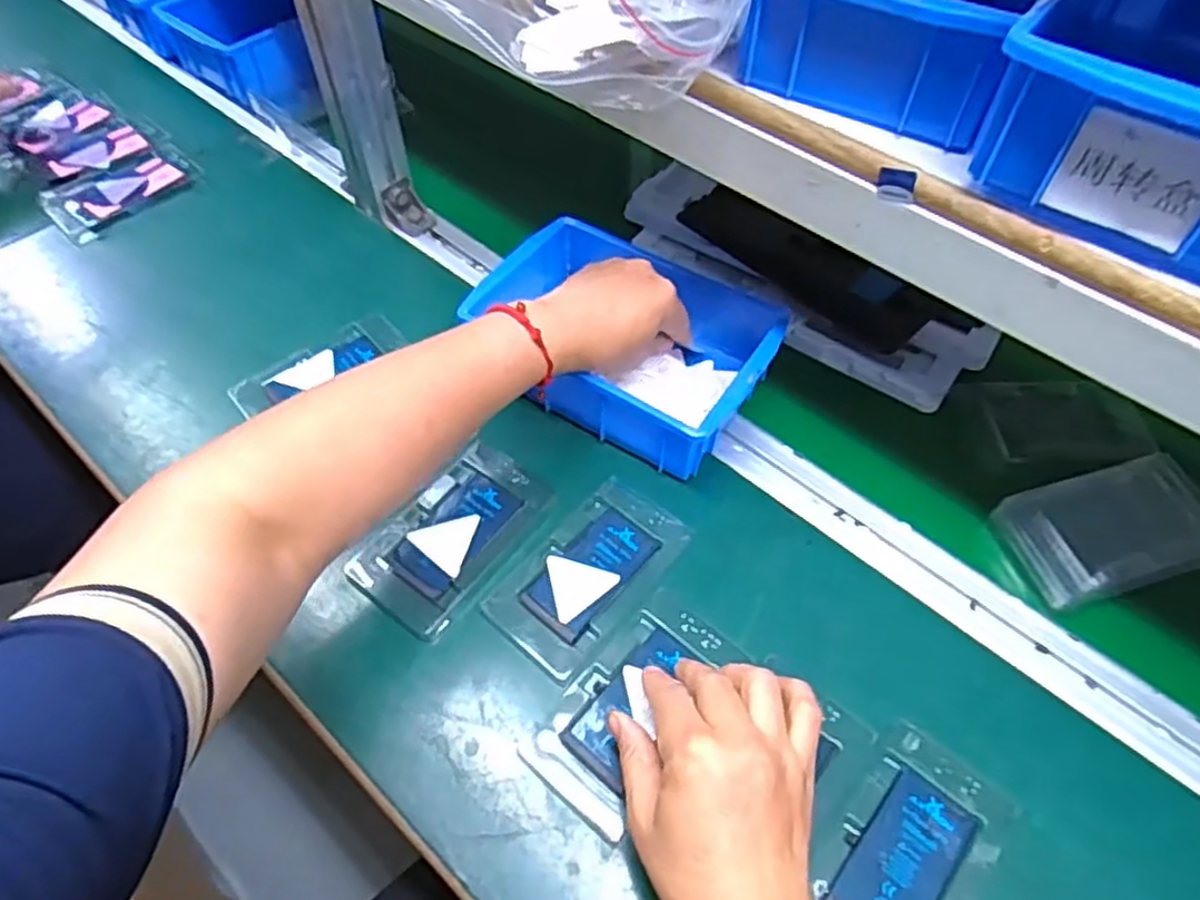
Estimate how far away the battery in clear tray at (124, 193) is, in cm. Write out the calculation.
Opposite edges: (54, 224), (189, 169)
Physical span ≈ 13.3 cm
Span in the image = √((189 − 54)² + (224 − 169)²) = 146 px
Focal length ≈ 760 px
Depth = focal length × physical span ÷ span in the image = 760 × 13.3 ÷ 146 = 69.2 cm
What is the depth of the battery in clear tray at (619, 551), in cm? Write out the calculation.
Opposite edges: (658, 504), (522, 652)
Physical span ≈ 12.7 cm
Span in the image = √((658 − 522)² + (652 − 504)²) = 201 px
Depth = focal length × physical span ÷ span in the image = 760 × 12.7 ÷ 201 = 48.0 cm
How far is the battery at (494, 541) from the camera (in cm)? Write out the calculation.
Opposite edges: (514, 461), (381, 610)
Physical span ≈ 13.0 cm
Span in the image = √((514 − 381)² + (610 − 461)²) = 200 px
Depth = focal length × physical span ÷ span in the image = 760 × 13.0 ÷ 200 = 49.4 cm
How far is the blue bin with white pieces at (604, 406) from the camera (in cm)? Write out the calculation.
Opposite edges: (491, 271), (743, 402)
Physical span ≈ 20.6 cm
Span in the image = √((743 − 491)² + (402 − 271)²) = 284 px
Depth = focal length × physical span ÷ span in the image = 760 × 20.6 ÷ 284 = 55.1 cm
